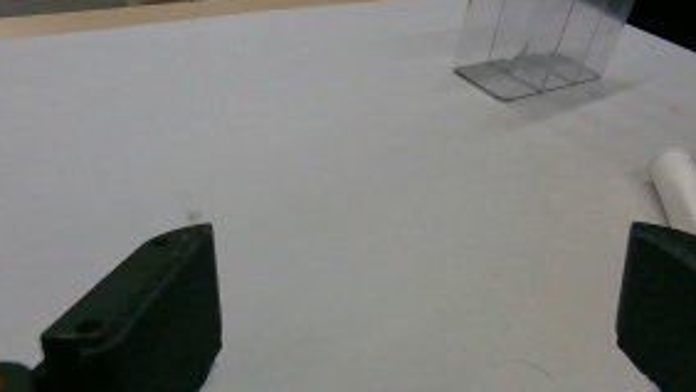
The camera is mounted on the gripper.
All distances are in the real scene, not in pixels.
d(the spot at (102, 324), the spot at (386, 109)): 12 in.
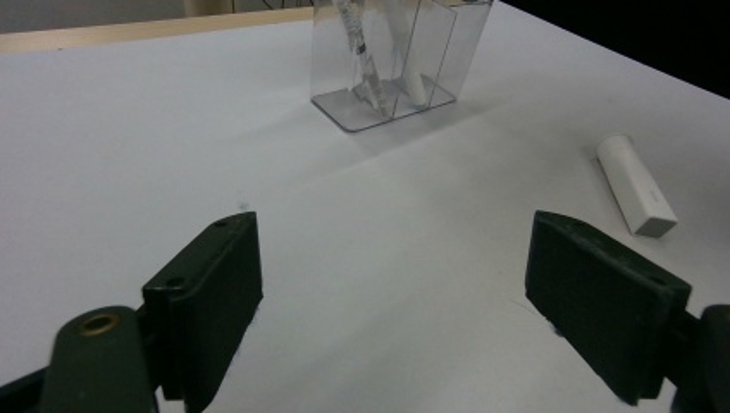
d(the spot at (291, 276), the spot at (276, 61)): 10 in.
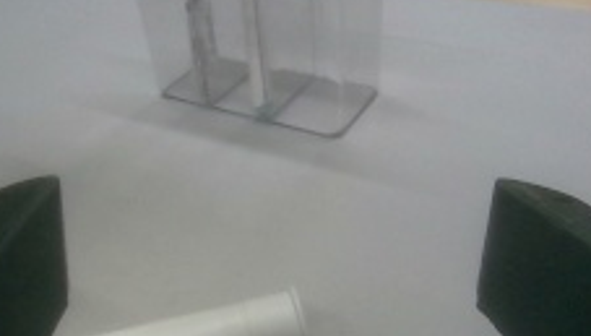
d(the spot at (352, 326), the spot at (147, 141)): 7 in.
